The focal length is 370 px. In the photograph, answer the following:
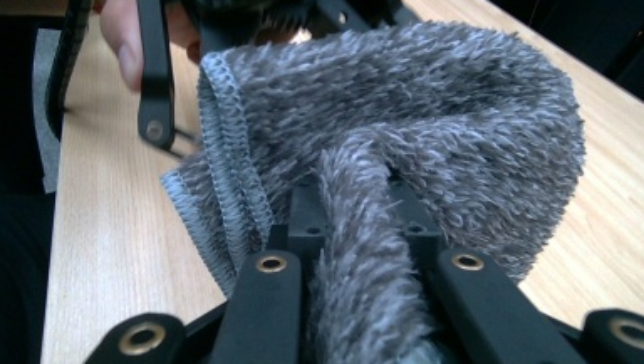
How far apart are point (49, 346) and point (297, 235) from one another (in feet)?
0.523

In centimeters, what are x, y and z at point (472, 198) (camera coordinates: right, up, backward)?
(4.0, -0.4, -9.8)

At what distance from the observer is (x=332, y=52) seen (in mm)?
81

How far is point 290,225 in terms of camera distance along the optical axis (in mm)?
79

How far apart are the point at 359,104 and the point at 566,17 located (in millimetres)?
1635

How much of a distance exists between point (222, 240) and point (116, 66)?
293 millimetres

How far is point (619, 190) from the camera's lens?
31.3 cm

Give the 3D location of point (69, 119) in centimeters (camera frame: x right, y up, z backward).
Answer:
(-18.3, 4.5, -26.1)

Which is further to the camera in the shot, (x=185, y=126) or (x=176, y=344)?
(x=185, y=126)

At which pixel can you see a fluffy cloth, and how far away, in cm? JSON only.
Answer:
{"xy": [431, 135], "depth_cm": 9.1}

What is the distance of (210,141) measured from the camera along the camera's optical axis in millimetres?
84

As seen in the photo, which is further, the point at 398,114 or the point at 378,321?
the point at 398,114

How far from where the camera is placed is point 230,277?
0.333ft

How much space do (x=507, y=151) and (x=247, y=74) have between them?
6.8 centimetres

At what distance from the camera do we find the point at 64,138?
24.7cm

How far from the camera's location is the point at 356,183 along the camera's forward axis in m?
0.082

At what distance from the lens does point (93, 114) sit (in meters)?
0.268
